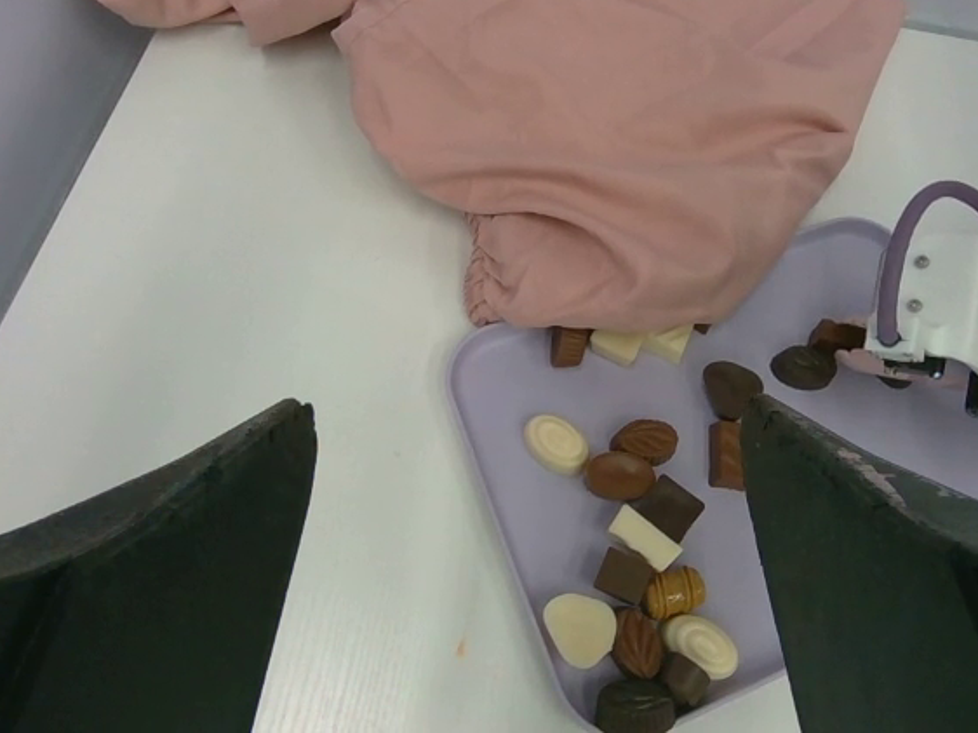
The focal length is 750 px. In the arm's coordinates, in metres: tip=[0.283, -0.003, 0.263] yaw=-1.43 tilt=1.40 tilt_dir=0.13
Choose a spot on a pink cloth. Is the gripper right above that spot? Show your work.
Pink cloth: pixel (613, 79)
Spot straight below the gripper: (490, 607)
Gap right in the picture ≈ 0.067 m
Gap up in the picture ≈ 0.301 m
Picture right, in the arm's axes = (cos(yaw), sin(yaw)) = (cos(-1.43), sin(-1.43)) = (0.140, -0.990)
Picture up, in the arm's axes = (-sin(yaw), cos(yaw)) = (0.990, 0.140)
Move = gap right · picture right + gap up · picture up = 0.067 · (0.140, -0.990) + 0.301 · (0.990, 0.140) = (0.307, -0.024) m
Target = tip + move = (0.283, -0.003) + (0.307, -0.024) = (0.590, -0.027) m
Distance to move = √(0.307² + (-0.024)²) = 0.308 m
Lined up (within 0.02 m)? 0.308 ≥ 0.02, so no
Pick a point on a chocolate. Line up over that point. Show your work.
Chocolate: pixel (669, 505)
Spot straight below the gripper: (490, 607)
Gap right in the picture ≈ 0.088 m
Gap up in the picture ≈ 0.046 m
Picture right, in the arm's axes = (cos(yaw), sin(yaw)) = (cos(-1.43), sin(-1.43)) = (0.140, -0.990)
Picture up, in the arm's axes = (-sin(yaw), cos(yaw)) = (0.990, 0.140)
Move = gap right · picture right + gap up · picture up = 0.088 · (0.140, -0.990) + 0.046 · (0.990, 0.140) = (0.058, -0.081) m
Target = tip + move = (0.283, -0.003) + (0.058, -0.081) = (0.341, -0.084) m
Distance to move = √(0.058² + (-0.081)²) = 0.100 m
Lined up before moving (within 0.02 m)? 0.100 ≥ 0.02, so no
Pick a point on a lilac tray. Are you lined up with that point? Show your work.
Lilac tray: pixel (911, 427)
Spot straight below the gripper: (490, 607)
Gap right in the picture ≈ 0.240 m
Gap up in the picture ≈ 0.099 m
Picture right, in the arm's axes = (cos(yaw), sin(yaw)) = (cos(-1.43), sin(-1.43)) = (0.140, -0.990)
Picture up, in the arm's axes = (-sin(yaw), cos(yaw)) = (0.990, 0.140)
Move = gap right · picture right + gap up · picture up = 0.240 · (0.140, -0.990) + 0.099 · (0.990, 0.140) = (0.132, -0.224) m
Target = tip + move = (0.283, -0.003) + (0.132, -0.224) = (0.415, -0.227) m
Distance to move = √(0.132² + (-0.224)²) = 0.260 m
Lined up (within 0.02 m)? 0.260 ≥ 0.02, so no
